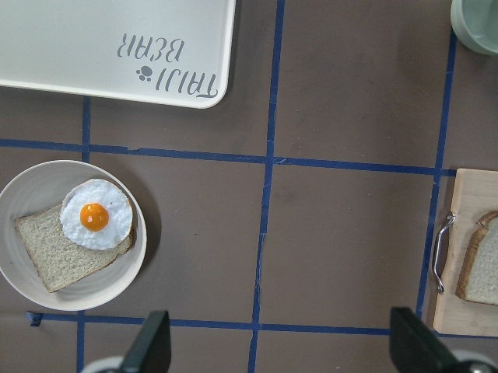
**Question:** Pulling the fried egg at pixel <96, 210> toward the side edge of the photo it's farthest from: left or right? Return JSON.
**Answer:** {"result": "right"}

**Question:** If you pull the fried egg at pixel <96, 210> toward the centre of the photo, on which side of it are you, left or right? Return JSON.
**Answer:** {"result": "right"}

